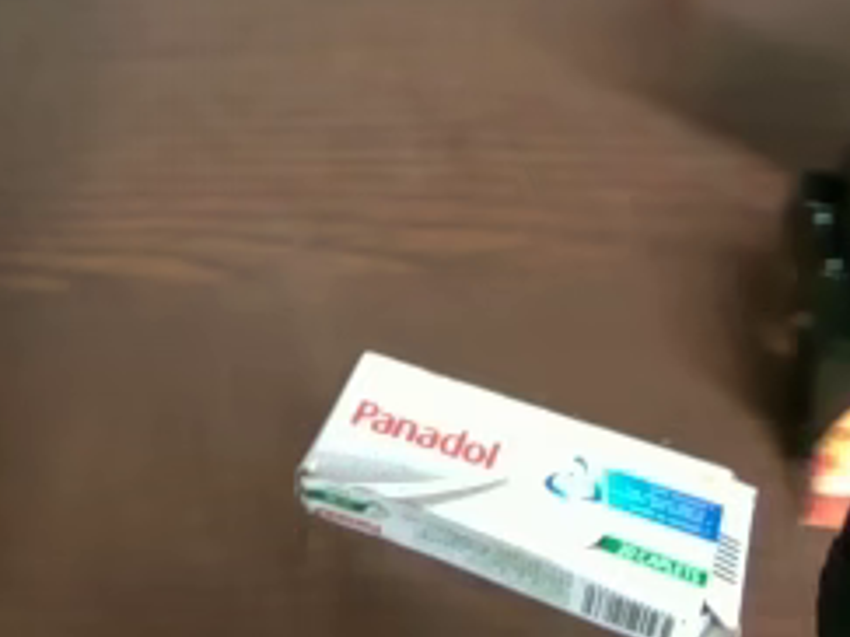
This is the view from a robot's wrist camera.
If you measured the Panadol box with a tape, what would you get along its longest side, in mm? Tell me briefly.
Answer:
Looks like 128 millimeters.
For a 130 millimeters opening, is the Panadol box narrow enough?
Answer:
Yep.
